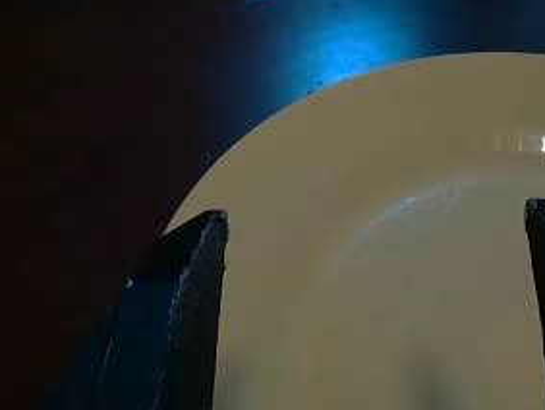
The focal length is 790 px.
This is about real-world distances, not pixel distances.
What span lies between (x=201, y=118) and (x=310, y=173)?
2.13 inches

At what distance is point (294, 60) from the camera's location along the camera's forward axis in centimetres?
28.4

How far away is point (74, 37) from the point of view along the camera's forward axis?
0.30m

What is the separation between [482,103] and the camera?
0.24 metres

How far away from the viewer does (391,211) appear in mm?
231

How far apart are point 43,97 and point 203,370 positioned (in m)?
0.20

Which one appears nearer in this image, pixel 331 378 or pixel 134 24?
pixel 331 378

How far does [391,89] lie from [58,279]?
0.11m

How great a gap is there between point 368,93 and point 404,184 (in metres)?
0.03

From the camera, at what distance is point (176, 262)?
0.09 m

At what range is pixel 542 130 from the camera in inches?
9.61

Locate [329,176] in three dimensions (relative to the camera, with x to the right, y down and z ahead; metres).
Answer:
(0.017, -0.008, 0.230)

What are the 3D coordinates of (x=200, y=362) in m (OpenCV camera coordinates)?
(-0.008, 0.018, 0.092)

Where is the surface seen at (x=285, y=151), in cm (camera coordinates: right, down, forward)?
(0.4, -1.6, 22.9)

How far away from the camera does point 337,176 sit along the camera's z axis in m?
0.23

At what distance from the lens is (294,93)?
0.894 ft

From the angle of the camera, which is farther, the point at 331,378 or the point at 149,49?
the point at 149,49

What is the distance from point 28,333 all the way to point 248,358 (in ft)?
0.20

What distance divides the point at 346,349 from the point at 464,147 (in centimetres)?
7.8

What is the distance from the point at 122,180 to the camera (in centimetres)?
24.7
